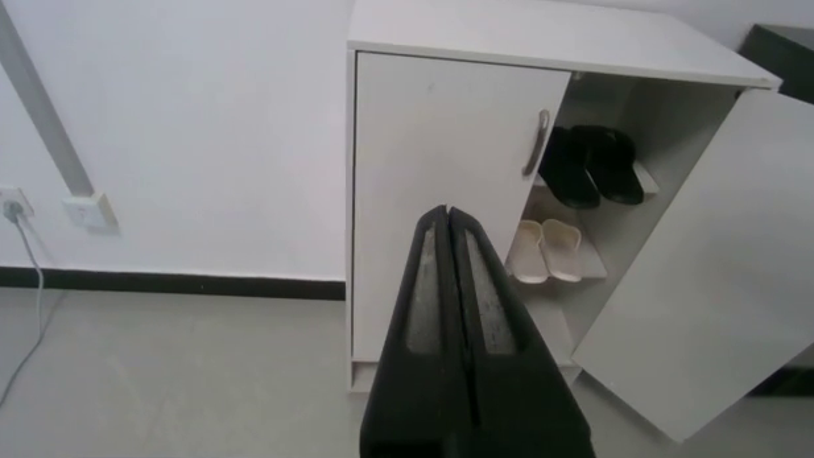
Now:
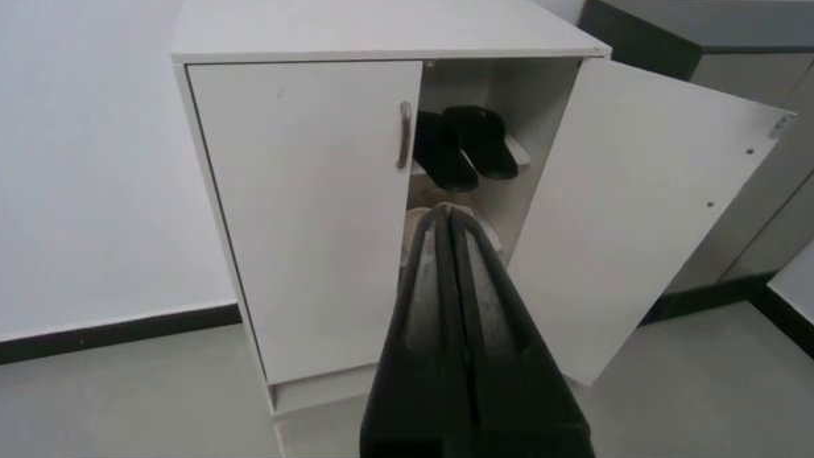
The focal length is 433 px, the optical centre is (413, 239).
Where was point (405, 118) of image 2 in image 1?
[542, 127]
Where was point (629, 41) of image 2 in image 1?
[805, 77]
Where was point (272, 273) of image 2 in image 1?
[383, 256]
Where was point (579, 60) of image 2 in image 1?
[739, 89]
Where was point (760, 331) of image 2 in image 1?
out of view
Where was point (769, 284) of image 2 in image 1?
out of view
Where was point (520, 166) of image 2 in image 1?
[646, 194]
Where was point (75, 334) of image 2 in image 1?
[198, 281]
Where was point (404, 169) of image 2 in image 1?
[528, 177]
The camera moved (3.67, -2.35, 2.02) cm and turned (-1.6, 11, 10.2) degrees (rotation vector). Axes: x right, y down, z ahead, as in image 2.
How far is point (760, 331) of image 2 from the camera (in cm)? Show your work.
Match in image 1: out of view, so can't triangulate
Depth by eye ≈ 136.6 cm
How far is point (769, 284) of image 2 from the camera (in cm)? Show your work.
Match in image 1: out of view, so can't triangulate
Depth by eye ≈ 148.9 cm
